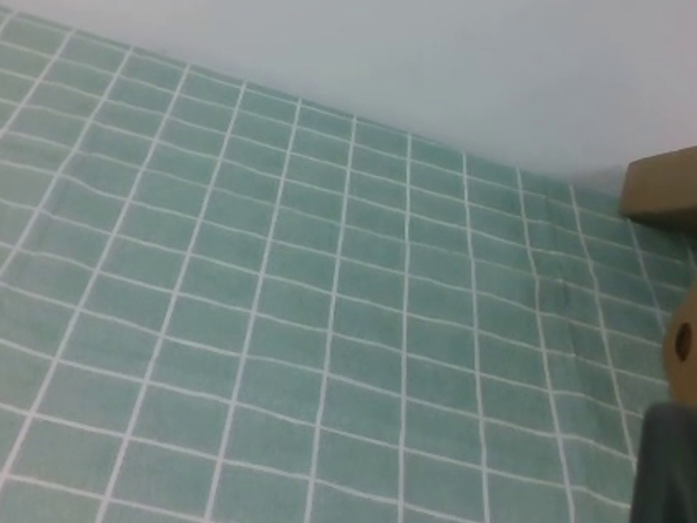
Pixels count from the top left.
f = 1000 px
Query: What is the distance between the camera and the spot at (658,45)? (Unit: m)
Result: Around 0.770 m
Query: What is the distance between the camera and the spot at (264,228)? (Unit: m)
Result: Around 0.673 m
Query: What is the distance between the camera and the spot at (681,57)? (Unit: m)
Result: Around 0.774 m
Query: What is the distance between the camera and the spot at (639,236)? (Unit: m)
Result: Around 0.800 m
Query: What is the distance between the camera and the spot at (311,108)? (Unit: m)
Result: Around 0.829 m
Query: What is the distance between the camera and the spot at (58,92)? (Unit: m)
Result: Around 0.745 m
